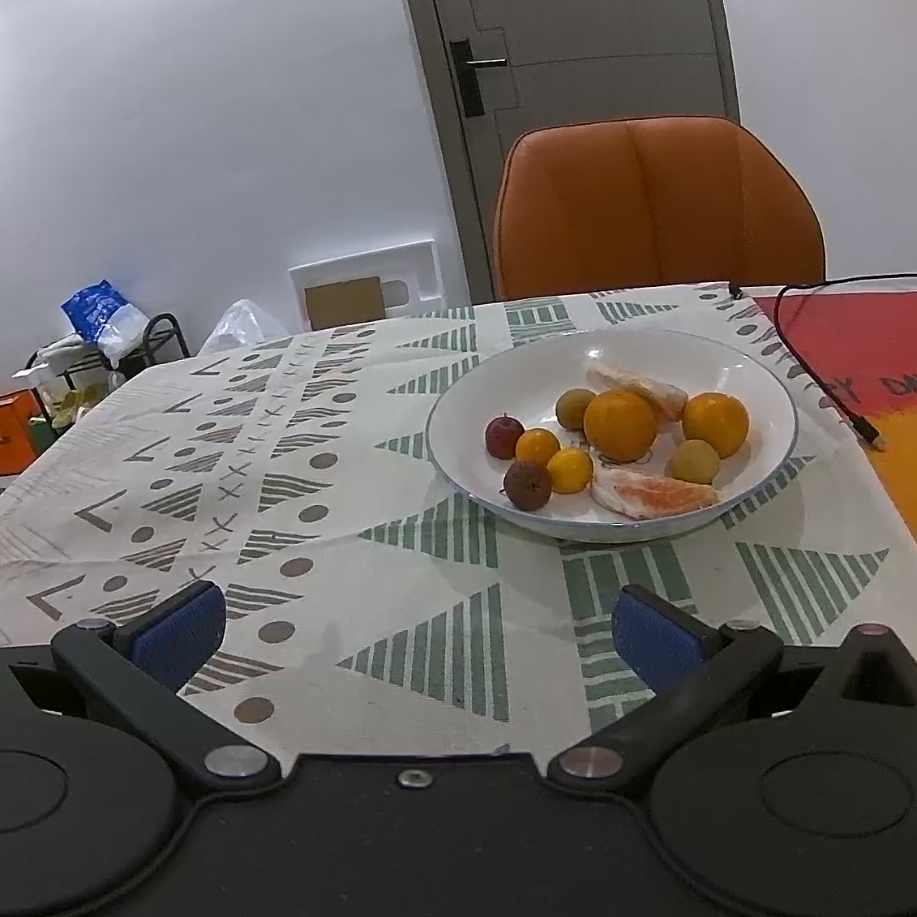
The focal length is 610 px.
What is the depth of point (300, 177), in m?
1.686
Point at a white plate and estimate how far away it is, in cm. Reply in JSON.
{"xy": [521, 384], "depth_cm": 39.2}
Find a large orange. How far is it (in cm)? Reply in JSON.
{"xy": [621, 428], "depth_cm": 31.3}
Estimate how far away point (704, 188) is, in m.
0.731
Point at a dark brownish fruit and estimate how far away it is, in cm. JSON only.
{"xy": [526, 486], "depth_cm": 30.0}
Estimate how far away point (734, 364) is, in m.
0.335
